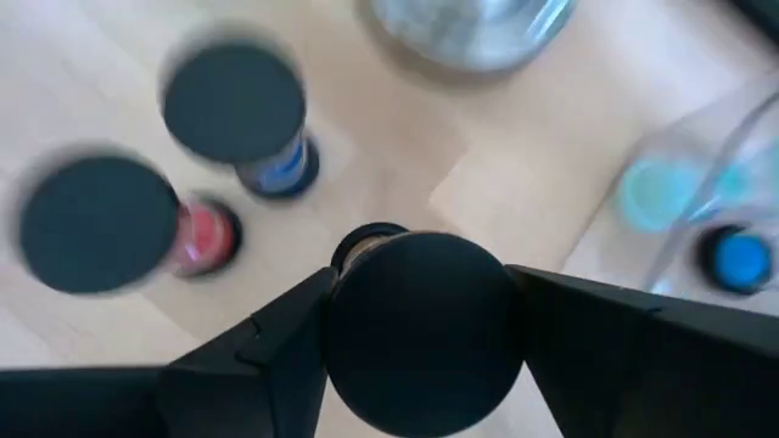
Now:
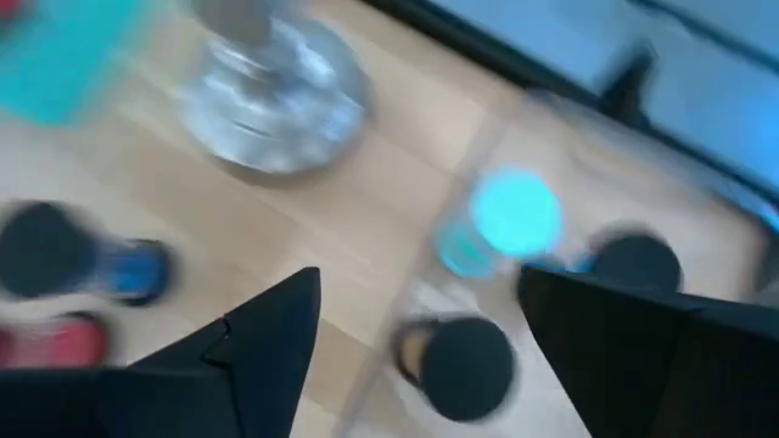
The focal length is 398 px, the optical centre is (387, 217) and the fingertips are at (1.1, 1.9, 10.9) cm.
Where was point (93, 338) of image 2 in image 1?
[226, 233]
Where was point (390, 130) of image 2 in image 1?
[578, 41]
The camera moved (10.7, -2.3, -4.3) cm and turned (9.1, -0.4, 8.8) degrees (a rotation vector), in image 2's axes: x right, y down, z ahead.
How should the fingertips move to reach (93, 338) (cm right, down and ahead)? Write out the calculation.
Same point in image 1: (226, 233)
Lens distortion: small
Without the rotation = (226, 233) rotated by (-9.1, 0.4, -8.8) degrees = (235, 322)
Disparity in x = 235 - 93 = 142 px
Pixels from centre = 235 - 387 = -152 px
Depth = (focal length * move right - pixels from centre * move ahead) / disparity = (398 * 10.7 - (-152) * (-4.3)) / 142 = (4258.6 - 653.6) / 142 = 3605 / 142 = 25.4 cm
Right of the camera ≈ -19.1 cm
Down from the camera ≈ 7.9 cm
From the fingertips = (right, down, depth) - fingertips = (-19.1, 7.9, 25.4) - (1.1, 1.9, 10.9) = (-20.2, 6.0, 14.5) cm
If I closed now, would that point be between the fingertips? no
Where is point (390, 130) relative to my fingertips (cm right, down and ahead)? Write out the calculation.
Same point in image 1: (578, 41)
Lens distortion: small
Without the rotation = (578, 41) rotated by (-9.1, 0.4, -8.8) degrees = (547, 86)
Disparity in x = 547 - 390 = 157 px
Pixels from centre = 547 - 387 = 160 px
Depth = (focal length * move right - pixels from centre * move ahead) / disparity = (398 * 10.7 - 160 * (-4.3)) / 157 = (4258.6 - (-688)) / 157 = 4946.6 / 157 = 31.5 cm
Right of the camera = (x - centre x) * depth / focal length = (390 - 387) * 31.5 / 398 = 0.2 cm
Down from the camera = (y - centre y) * depth / focal length = (130 - 217) * 31.5 / 398 = -6.9 cm
From the fingertips = (right, down, depth) - fingertips = (0.2, -6.9, 31.5) - (1.1, 1.9, 10.9) = (-0.9, -8.8, 20.6) cm
If I closed now, would that point be between the fingertips? no
